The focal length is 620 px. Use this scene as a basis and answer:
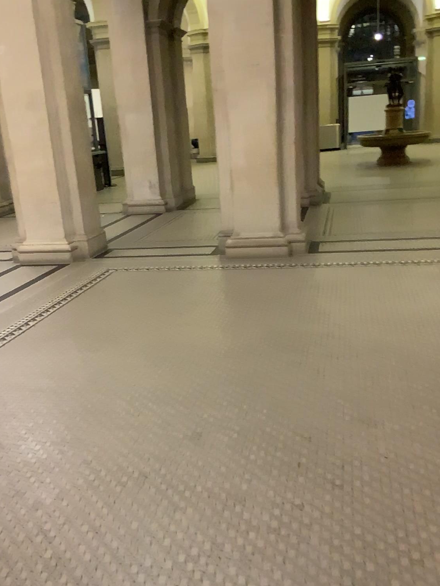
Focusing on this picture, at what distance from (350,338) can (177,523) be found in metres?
2.25

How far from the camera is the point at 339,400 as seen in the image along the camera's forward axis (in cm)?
342

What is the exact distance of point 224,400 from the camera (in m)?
3.51

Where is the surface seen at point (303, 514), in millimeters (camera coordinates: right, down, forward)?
(331, 880, 2451)

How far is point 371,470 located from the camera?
2.72 metres

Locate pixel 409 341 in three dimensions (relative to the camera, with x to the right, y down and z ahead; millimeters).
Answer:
(1267, 327, 4185)

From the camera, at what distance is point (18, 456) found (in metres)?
3.03

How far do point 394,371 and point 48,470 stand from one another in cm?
207

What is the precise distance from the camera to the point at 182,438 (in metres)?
3.10

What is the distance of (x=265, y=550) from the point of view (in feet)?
7.41

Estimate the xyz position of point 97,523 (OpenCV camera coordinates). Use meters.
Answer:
(-0.49, 0.92, 2.46)

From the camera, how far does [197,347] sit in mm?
4333

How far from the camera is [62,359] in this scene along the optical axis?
169 inches

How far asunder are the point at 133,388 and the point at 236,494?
4.25ft

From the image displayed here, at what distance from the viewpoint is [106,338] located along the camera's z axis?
182 inches
